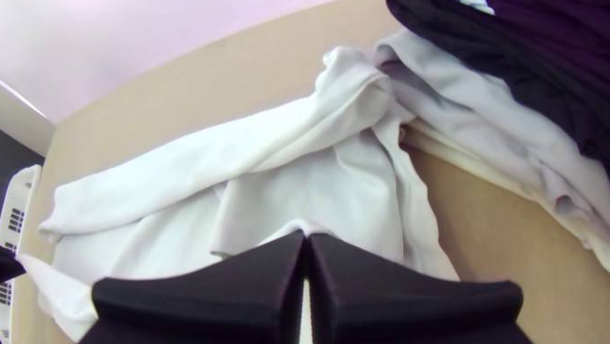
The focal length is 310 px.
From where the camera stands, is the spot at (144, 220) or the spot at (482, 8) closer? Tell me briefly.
The spot at (482, 8) is closer.
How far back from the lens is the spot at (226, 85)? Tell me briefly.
The camera is 36 cm from the spot at (226, 85).
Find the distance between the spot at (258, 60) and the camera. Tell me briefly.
It's roughly 36 cm from the lens.
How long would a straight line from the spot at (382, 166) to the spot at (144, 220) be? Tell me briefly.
They're about 26 cm apart.
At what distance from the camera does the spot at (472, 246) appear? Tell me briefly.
It's about 18 cm away.
